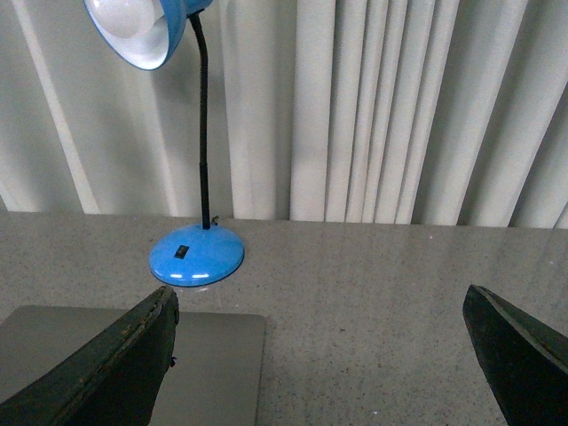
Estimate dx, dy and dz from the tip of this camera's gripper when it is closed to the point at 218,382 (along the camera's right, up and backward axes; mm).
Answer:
(-73, -143, -251)

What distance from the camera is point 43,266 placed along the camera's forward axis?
1.714 feet

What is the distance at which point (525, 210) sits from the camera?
0.624 metres

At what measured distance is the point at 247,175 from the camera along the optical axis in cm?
59.4

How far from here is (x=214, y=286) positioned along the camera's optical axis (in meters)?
0.486

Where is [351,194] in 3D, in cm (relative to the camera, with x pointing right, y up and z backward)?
(11.5, 3.8, -60.5)

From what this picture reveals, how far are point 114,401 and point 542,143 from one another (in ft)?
2.241

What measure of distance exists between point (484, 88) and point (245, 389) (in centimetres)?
50.1

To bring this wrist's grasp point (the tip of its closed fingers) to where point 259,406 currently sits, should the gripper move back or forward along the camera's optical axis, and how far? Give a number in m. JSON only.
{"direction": "forward", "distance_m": 0.237}

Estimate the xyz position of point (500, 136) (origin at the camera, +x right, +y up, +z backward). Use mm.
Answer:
(347, 130, -561)

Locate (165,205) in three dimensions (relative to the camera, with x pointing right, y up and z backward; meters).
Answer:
(-0.224, 0.022, -0.665)

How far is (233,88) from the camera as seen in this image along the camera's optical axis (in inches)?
20.34

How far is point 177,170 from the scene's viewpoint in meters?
0.601

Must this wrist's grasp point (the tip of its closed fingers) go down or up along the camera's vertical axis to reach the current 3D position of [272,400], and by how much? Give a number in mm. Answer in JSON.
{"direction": "down", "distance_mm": 157}

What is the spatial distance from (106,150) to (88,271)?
21.8cm

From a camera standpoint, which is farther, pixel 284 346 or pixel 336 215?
pixel 336 215

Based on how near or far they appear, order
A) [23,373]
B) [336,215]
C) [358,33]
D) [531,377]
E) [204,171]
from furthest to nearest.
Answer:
[336,215] → [204,171] → [358,33] → [23,373] → [531,377]

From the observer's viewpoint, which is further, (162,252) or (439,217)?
(439,217)

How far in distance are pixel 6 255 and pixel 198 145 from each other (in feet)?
1.127

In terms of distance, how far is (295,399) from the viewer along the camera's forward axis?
344mm

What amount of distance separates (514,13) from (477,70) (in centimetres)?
7.4

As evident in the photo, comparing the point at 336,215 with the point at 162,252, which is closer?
the point at 162,252

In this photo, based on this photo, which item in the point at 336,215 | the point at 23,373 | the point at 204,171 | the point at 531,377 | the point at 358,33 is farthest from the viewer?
the point at 336,215

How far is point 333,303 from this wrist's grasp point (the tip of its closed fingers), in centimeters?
37.3

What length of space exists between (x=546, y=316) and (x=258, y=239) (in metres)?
0.409

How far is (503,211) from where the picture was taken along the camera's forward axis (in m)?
0.614

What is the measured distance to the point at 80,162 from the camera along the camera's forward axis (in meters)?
0.592
